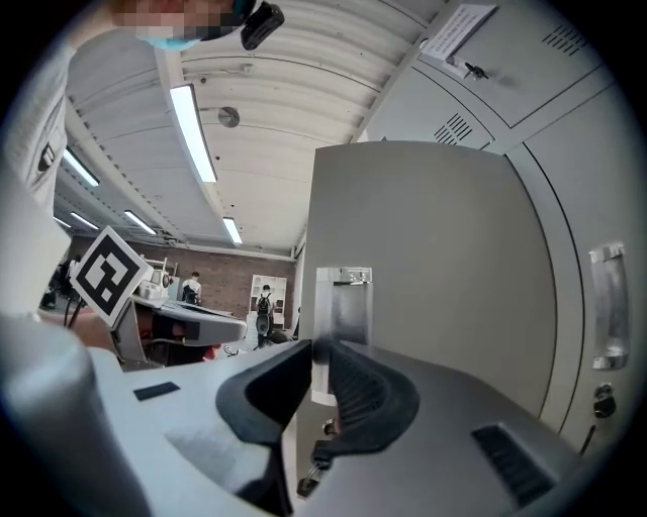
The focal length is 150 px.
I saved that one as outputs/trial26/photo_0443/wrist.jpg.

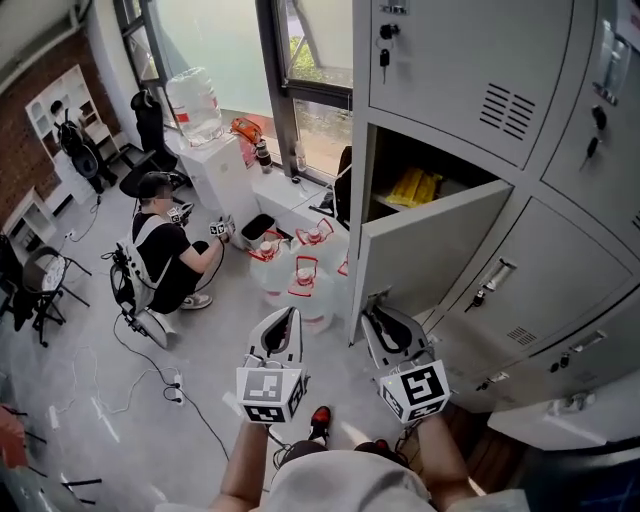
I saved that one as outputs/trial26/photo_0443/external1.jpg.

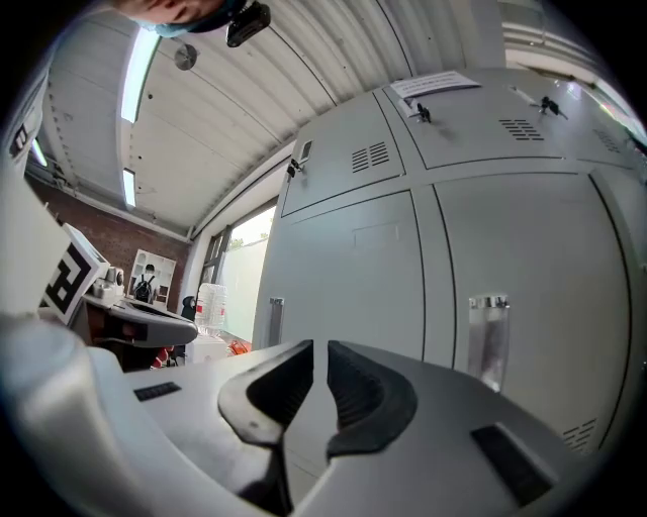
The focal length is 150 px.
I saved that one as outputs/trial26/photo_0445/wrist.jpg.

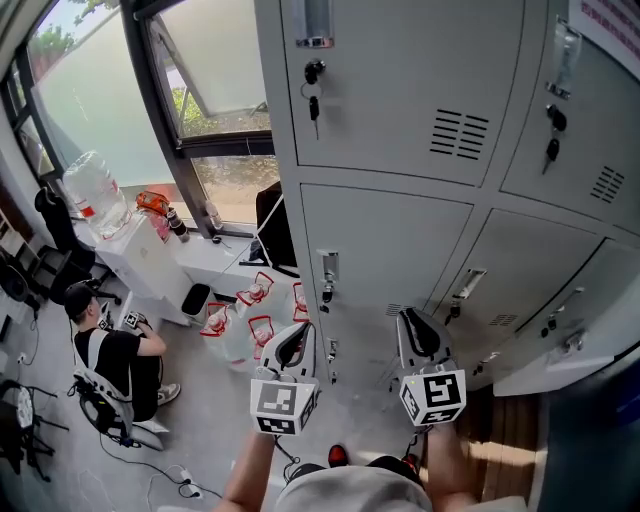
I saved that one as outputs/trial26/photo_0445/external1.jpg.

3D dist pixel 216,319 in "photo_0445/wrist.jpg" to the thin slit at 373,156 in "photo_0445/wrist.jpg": 1.46 m
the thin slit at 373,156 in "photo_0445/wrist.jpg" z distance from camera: 0.23 m
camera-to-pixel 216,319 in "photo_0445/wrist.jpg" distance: 1.10 m
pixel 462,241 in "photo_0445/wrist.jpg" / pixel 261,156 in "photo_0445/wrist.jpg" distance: 2.17 m
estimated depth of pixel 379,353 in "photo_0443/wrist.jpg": 0.08 m
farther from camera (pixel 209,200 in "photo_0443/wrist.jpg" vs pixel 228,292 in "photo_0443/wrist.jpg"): Pixel 228,292 in "photo_0443/wrist.jpg"
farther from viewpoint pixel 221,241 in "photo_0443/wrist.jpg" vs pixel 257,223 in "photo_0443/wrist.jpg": Pixel 221,241 in "photo_0443/wrist.jpg"
